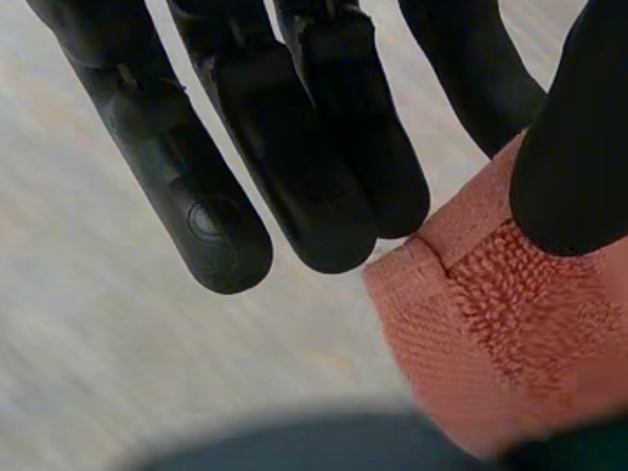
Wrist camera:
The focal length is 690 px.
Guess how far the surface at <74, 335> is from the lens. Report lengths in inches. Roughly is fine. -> 22 inches
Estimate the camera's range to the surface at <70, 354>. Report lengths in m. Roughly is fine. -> 0.55 metres
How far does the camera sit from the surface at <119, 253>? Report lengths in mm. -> 552 millimetres
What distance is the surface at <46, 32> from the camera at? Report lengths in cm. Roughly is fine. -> 56 centimetres
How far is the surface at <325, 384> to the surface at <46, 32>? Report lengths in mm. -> 343 millimetres
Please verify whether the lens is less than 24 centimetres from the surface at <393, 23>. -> no
